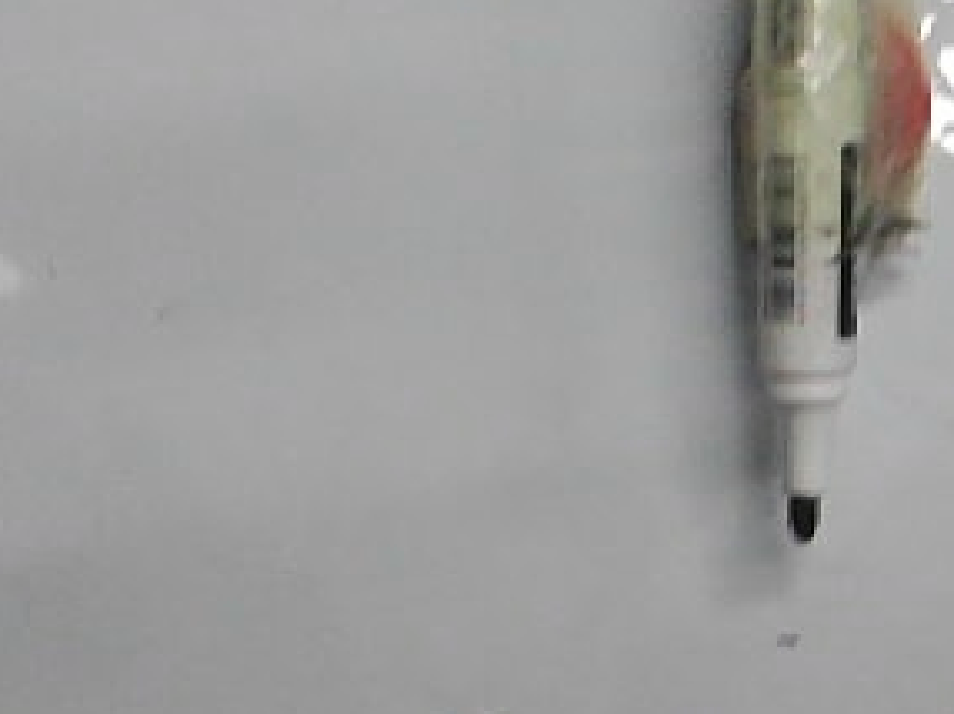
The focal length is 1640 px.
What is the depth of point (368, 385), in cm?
26.0
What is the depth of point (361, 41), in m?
0.25
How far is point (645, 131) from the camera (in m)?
0.26
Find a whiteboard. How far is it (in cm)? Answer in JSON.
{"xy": [201, 341], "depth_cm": 25.8}
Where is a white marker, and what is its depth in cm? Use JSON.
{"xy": [808, 98], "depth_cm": 23.2}
